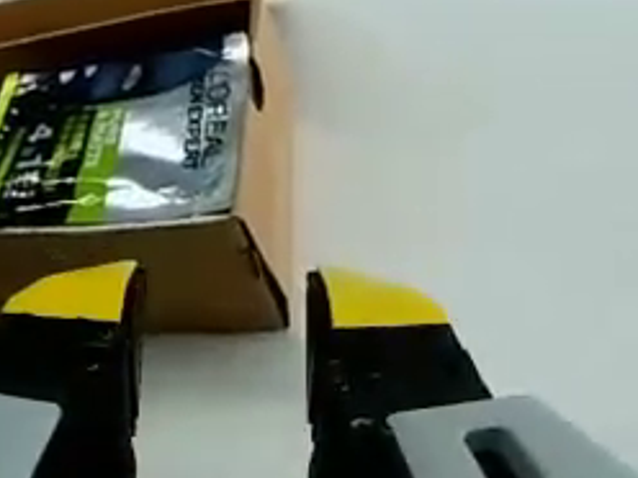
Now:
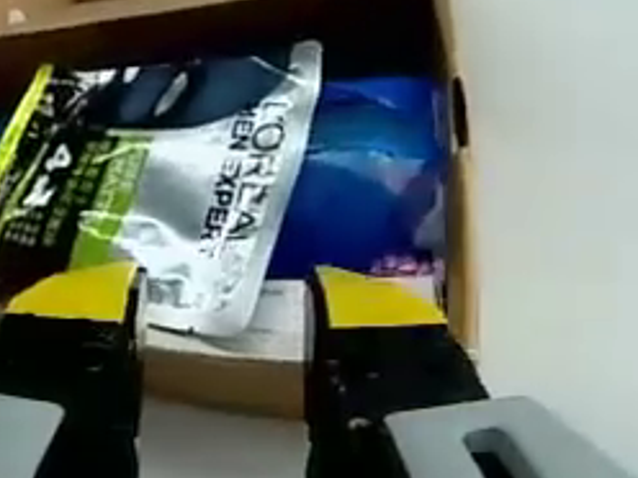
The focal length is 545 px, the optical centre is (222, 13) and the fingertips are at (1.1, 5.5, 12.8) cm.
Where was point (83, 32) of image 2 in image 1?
[4, 52]
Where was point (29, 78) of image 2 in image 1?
out of view
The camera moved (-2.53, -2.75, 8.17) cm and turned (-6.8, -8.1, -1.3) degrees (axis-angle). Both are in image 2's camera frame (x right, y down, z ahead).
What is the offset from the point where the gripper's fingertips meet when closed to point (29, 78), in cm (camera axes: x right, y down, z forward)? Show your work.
Match in image 1: out of view, so can't triangulate
Estimated depth: about 31.3 cm
Right of the camera: about -11.6 cm
Down from the camera: about 3.9 cm
Offset = (right, down, depth) - fingertips = (-11.6, 3.9, 31.3) - (1.1, 5.5, 12.8) = (-12.7, -1.6, 18.5) cm
Would closing now pinch that exact spot? no
